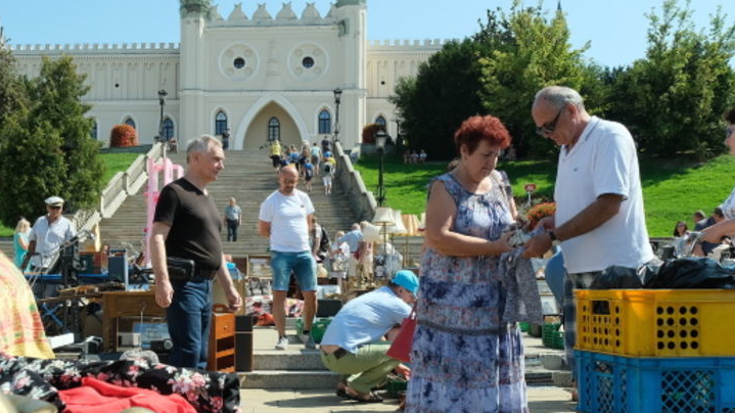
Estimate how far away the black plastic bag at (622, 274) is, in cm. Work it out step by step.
Edges: (593, 282), (657, 272)
True size ≈ 26.5 cm
Apparent size = sqrt((657 - 593)^2 + (282 - 272)^2) = 65 px
Focal length ≈ 1000 px
Depth = focal length * true size / apparent size = 1000 * 26.5 / 65 = 407.7 cm
